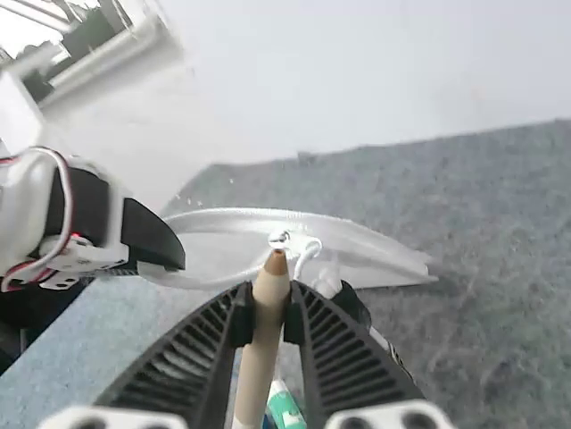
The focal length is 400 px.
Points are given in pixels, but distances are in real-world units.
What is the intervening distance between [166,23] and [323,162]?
0.916 ft

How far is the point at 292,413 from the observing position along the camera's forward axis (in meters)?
0.286

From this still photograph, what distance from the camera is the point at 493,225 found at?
0.340 m

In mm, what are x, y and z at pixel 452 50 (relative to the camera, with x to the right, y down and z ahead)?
(153, -158, 389)

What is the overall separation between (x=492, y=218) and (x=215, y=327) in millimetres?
307

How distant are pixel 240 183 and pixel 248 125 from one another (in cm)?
9.0

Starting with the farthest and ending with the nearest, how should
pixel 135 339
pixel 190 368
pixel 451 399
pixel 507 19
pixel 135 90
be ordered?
pixel 135 90, pixel 135 339, pixel 507 19, pixel 451 399, pixel 190 368

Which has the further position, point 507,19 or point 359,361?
point 507,19

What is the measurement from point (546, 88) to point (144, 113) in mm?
587

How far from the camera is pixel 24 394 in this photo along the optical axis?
48.1cm

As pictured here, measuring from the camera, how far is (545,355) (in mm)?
250

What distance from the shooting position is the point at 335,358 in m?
0.094

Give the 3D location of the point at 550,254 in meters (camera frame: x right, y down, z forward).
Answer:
(0.189, 0.029, 0.297)

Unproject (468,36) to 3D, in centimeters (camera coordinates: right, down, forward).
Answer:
(16.2, -16.5, 37.4)

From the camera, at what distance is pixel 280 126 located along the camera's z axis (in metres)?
0.565

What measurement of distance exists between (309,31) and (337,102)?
8.7 centimetres

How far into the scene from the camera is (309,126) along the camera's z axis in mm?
541

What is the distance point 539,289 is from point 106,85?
0.693m

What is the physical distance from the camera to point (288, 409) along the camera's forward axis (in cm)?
28.9

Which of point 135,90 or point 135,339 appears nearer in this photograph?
point 135,339

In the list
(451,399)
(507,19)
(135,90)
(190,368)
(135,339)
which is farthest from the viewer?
(135,90)

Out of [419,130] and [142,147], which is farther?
[142,147]

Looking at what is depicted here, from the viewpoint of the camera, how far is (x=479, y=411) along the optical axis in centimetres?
24.5
